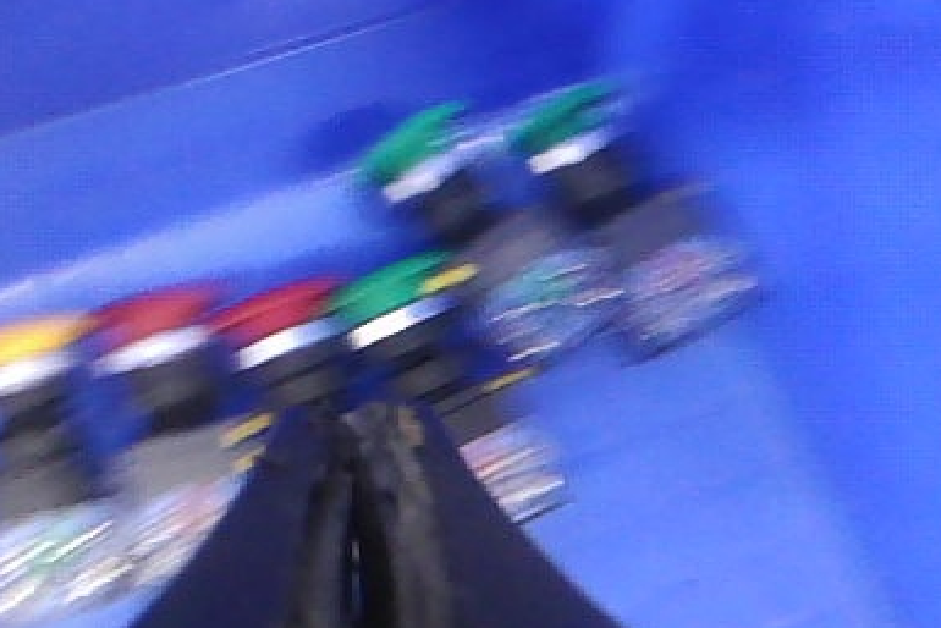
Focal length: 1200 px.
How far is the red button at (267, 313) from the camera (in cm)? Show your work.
Real size ≈ 3.4 cm
Opposite edges: (220, 332), (338, 287)
Size in the image = √((338 − 220)² + (332 − 287)²) = 126 px
Depth = focal length × real size ÷ size in the image = 1200 × 3.4 ÷ 126 = 32.4 cm
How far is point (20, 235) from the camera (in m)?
0.348
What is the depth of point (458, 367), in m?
0.323
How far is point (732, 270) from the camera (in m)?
0.338
